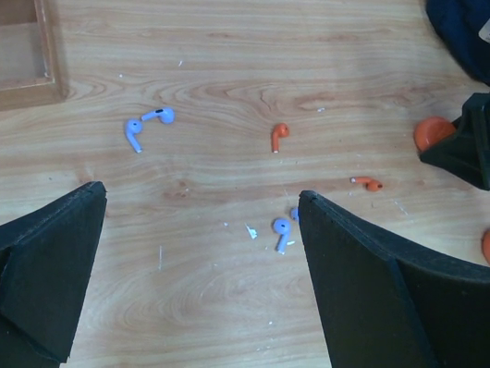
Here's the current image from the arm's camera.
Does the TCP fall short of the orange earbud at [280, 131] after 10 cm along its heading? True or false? True
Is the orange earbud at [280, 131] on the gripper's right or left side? Right
